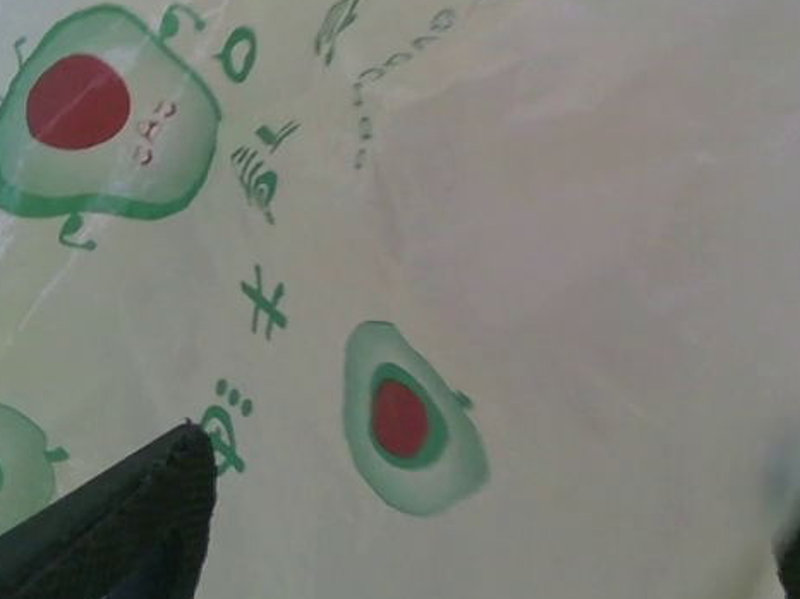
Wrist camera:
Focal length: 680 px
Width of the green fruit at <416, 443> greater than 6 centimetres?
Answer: No
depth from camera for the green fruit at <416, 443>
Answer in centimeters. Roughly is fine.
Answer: 18 centimetres from the camera.
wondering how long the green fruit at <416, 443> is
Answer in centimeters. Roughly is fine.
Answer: Looks like 5 centimetres.
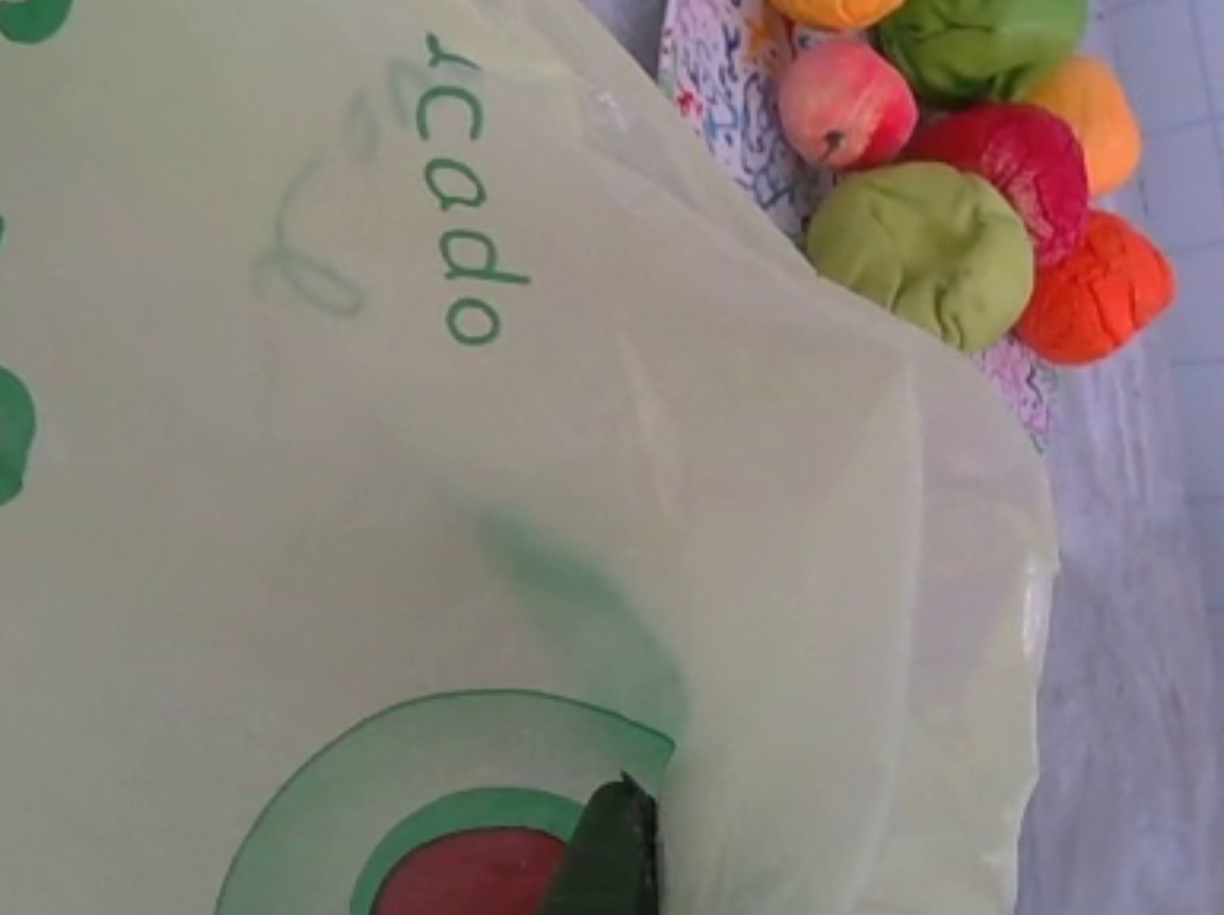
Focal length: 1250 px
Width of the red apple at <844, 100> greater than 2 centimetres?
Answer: Yes
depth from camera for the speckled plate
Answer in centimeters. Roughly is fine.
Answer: 38 centimetres from the camera.
